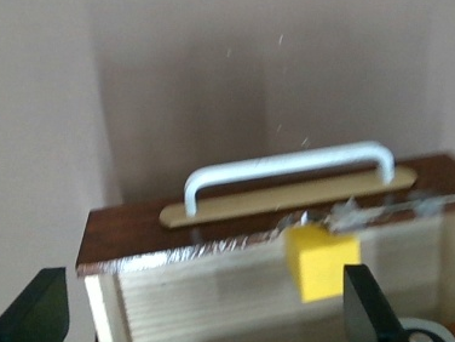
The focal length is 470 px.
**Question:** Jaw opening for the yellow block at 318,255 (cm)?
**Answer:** 5.4 cm.

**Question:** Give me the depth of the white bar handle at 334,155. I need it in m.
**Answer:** 0.359 m.

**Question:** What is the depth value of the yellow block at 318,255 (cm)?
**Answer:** 34.5 cm.

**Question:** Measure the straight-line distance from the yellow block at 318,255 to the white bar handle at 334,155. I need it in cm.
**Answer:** 7.5 cm.

